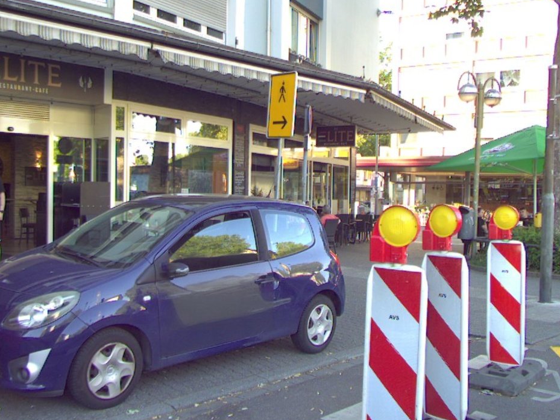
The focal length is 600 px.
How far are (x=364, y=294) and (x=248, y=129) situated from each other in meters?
6.32

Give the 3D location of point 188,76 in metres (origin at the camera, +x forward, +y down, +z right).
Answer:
(11.59, -2.51, -1.81)

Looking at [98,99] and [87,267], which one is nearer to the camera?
[87,267]

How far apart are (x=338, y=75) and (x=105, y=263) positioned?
27.0 feet

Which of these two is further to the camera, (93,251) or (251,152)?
(251,152)

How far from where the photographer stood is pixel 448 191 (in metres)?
43.4

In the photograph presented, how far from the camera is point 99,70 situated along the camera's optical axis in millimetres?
10370

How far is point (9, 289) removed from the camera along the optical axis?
4156mm

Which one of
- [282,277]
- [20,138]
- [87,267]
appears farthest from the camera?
[20,138]

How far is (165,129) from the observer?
11653mm

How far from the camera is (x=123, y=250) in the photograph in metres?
4.74

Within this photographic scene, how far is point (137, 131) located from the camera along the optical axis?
11079mm

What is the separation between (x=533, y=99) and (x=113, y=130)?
27.4 metres

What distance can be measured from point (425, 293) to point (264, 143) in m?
6.86

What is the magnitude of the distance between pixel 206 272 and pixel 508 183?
126ft

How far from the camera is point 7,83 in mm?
9201

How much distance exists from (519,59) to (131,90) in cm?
2719

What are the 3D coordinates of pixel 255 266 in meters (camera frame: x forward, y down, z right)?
(5.21, 0.48, -0.22)

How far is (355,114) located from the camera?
17370 mm

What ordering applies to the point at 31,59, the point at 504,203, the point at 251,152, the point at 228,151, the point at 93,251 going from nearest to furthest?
the point at 93,251, the point at 31,59, the point at 228,151, the point at 251,152, the point at 504,203

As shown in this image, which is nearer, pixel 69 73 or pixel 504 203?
pixel 69 73

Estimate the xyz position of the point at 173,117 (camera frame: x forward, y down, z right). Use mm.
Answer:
(12460, -1874, -2263)

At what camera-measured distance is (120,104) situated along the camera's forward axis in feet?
35.3
